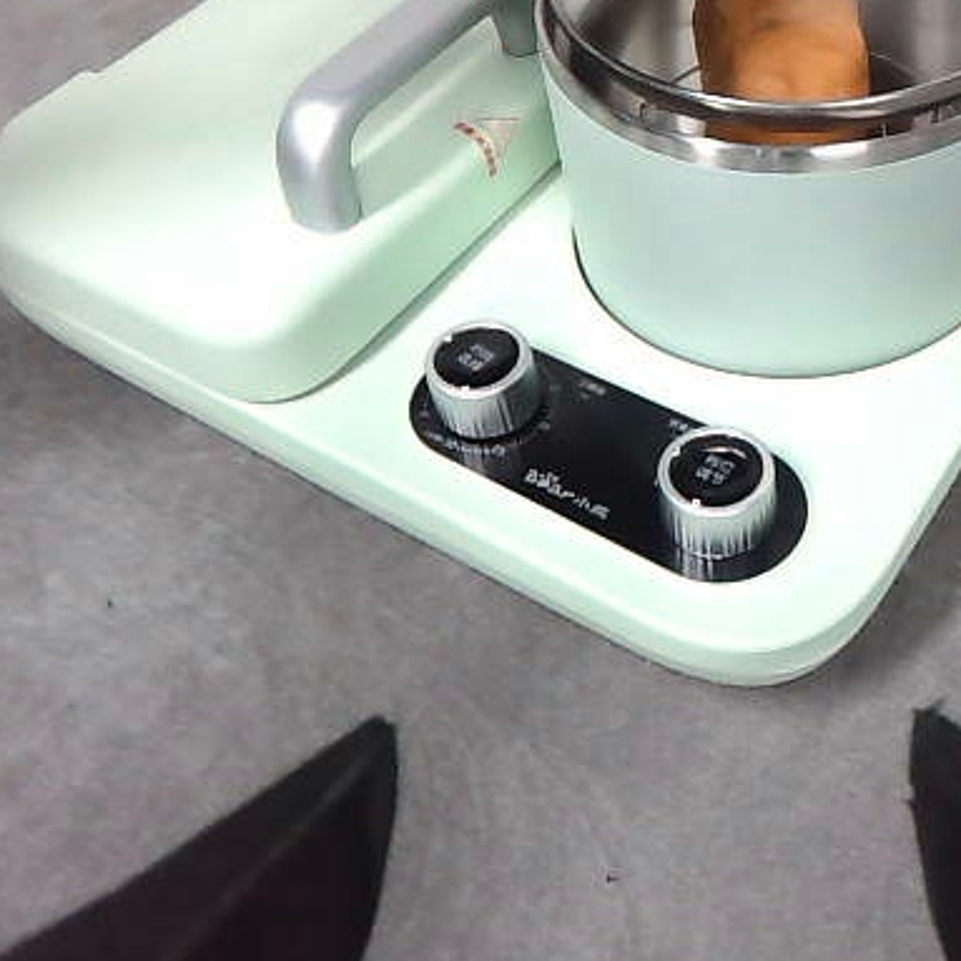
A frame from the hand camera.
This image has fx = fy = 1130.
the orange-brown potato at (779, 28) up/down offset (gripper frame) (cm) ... 7.5 up
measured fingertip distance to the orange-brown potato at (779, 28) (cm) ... 26.4
